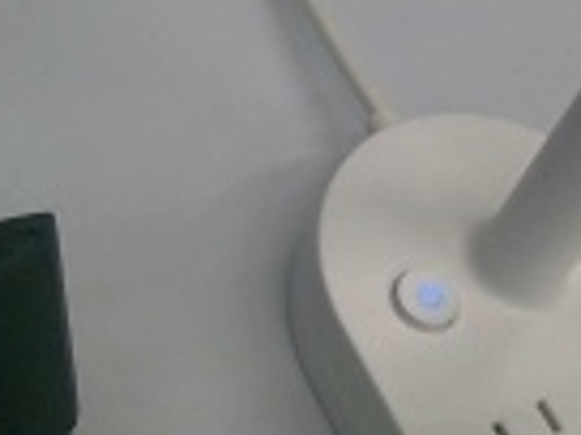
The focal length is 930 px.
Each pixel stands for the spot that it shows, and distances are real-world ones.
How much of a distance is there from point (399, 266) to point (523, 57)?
0.135 m

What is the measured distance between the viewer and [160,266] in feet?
0.782

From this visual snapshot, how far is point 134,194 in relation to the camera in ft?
0.818

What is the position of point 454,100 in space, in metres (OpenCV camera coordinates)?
(0.054, -0.038, 0.298)

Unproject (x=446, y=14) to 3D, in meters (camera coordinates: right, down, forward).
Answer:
(0.056, -0.072, 0.322)

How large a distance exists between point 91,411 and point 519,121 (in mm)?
164

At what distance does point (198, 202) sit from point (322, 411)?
0.065 m

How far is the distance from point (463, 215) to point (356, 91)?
6.2 cm

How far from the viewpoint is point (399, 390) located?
0.648ft

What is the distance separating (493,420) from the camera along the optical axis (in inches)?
7.79

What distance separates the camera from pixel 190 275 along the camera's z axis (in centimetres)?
23.9

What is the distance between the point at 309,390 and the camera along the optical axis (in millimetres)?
227

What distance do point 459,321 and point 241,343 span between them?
0.054 m

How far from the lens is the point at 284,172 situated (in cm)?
26.4

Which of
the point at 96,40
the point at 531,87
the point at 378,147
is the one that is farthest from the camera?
the point at 531,87

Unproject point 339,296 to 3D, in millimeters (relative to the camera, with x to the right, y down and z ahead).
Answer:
(12, 18, 208)

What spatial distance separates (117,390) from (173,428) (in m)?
0.015

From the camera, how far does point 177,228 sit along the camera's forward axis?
246 mm

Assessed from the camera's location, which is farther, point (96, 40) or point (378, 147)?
point (96, 40)

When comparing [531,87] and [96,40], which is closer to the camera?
[96,40]

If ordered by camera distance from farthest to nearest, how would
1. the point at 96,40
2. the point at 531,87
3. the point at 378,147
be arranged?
the point at 531,87, the point at 96,40, the point at 378,147

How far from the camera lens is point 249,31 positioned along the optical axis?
11.50 inches
